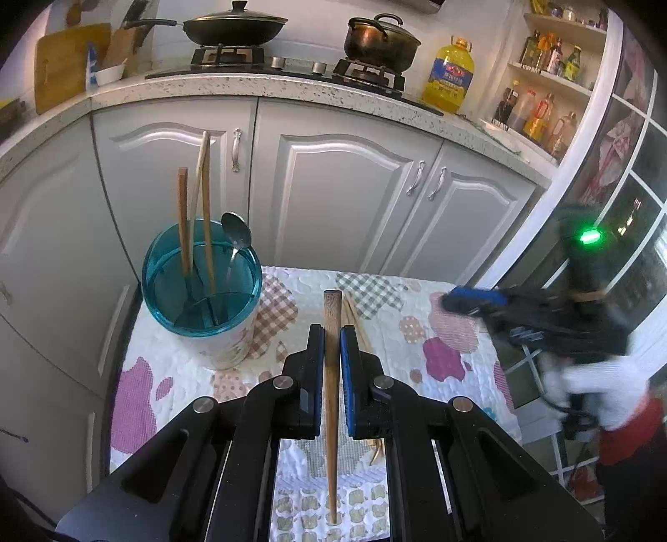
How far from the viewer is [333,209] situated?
675mm

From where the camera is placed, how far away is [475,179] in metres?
0.62

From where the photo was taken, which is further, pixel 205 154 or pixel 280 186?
pixel 280 186

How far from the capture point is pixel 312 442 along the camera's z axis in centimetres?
24.6

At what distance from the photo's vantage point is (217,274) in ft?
0.88

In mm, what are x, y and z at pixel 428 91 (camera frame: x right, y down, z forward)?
(404, -745, 805)

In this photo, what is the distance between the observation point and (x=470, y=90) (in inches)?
32.92

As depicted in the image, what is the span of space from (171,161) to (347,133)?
16.78 inches

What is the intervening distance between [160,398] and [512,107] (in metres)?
1.50

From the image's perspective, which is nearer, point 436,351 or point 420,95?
point 436,351

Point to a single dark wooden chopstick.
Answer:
(332, 375)

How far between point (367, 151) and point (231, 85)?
34.1 centimetres

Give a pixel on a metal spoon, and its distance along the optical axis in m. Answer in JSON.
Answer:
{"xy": [236, 236], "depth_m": 0.247}

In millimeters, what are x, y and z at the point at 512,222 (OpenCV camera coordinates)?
(678, -188, 763)

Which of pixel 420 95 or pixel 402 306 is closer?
pixel 402 306

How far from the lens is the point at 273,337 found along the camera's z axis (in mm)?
329

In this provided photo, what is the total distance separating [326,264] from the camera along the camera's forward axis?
84.1cm

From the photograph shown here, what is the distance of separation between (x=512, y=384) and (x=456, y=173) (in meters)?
0.79

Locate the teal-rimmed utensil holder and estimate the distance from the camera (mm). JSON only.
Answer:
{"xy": [203, 284], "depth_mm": 265}

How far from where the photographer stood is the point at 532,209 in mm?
701

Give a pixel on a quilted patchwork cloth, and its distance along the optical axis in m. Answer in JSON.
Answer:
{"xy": [417, 334], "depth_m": 0.385}
